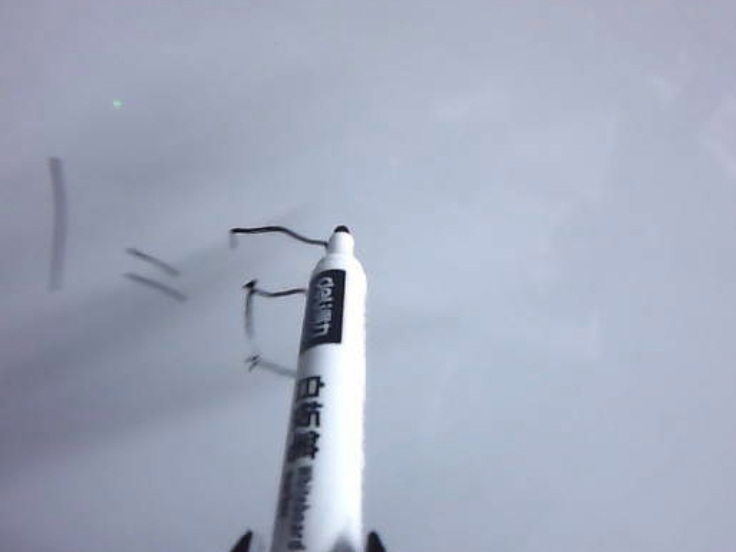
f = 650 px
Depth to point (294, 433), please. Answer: It's 12.0 cm away.
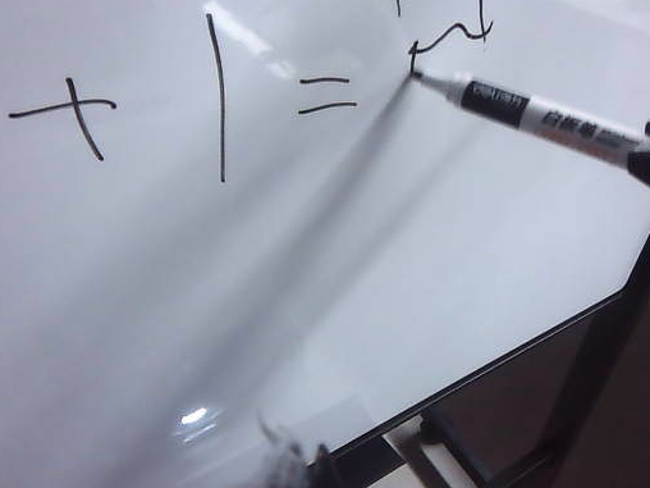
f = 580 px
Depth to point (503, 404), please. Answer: It's 127.5 cm away.
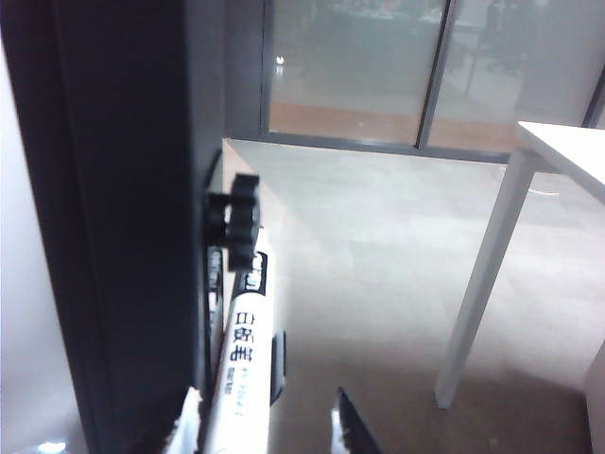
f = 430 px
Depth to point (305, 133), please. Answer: It's 274.5 cm away.
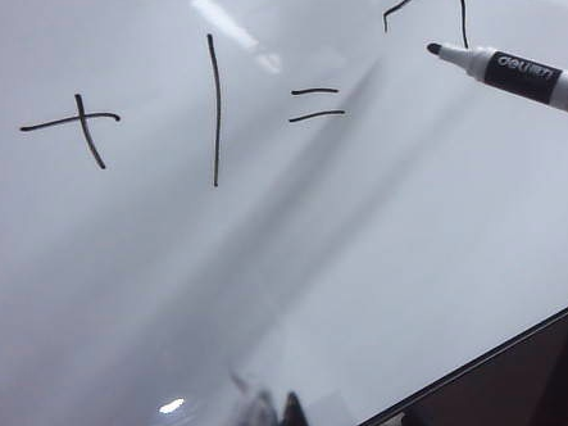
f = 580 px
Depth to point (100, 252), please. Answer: It's 25.4 cm away.
